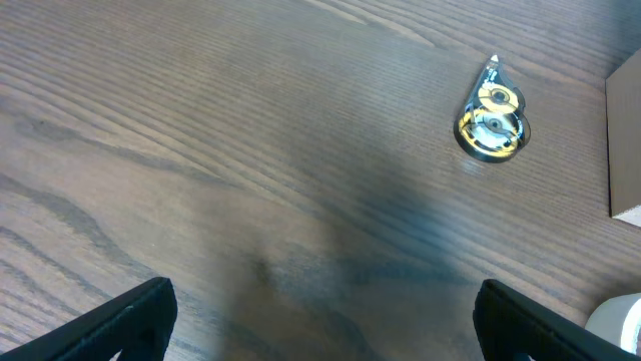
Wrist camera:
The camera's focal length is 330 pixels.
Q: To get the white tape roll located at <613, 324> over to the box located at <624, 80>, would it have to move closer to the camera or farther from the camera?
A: farther
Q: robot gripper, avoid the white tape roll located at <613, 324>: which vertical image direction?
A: up
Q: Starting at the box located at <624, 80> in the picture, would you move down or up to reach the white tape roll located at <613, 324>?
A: down
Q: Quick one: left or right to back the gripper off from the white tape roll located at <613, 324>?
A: left
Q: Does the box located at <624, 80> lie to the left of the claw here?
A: Nope
